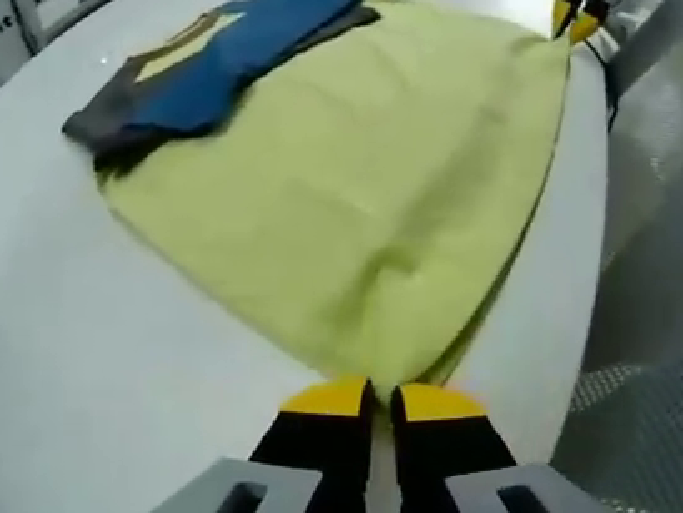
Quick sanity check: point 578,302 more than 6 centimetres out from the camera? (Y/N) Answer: Y
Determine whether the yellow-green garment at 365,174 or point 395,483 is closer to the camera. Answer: point 395,483
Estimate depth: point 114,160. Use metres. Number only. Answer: 0.22
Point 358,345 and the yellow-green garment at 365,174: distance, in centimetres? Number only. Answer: 9
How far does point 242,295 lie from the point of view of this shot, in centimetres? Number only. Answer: 15
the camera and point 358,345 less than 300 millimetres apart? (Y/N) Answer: Y
